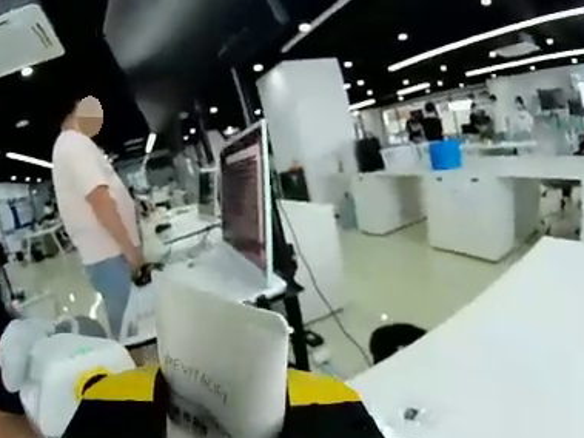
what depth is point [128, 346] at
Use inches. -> 15.1in.
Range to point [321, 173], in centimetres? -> 450.8cm.
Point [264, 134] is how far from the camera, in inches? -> 17.6in.
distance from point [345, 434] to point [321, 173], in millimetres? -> 4507mm.
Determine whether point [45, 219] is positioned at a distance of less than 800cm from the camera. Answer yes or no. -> Yes.
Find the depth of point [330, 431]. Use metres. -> 0.072m.
